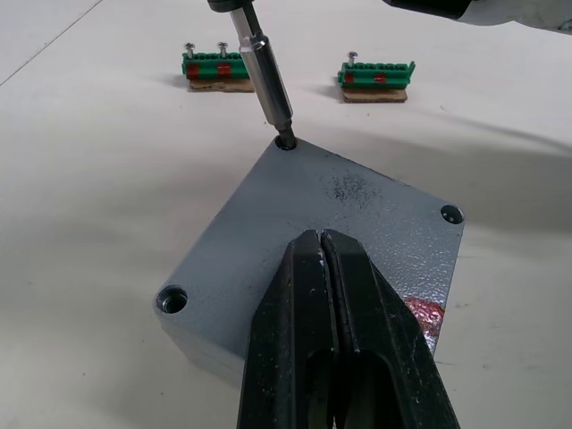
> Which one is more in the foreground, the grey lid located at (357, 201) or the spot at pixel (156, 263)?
The grey lid located at (357, 201)
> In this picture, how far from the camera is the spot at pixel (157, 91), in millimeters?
222 millimeters
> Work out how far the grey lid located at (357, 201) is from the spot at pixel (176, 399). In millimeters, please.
95 millimeters
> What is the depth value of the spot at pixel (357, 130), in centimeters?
22.2 centimeters
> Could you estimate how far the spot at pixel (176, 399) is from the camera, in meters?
0.126 meters
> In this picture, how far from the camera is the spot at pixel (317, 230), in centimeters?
10.9 centimeters
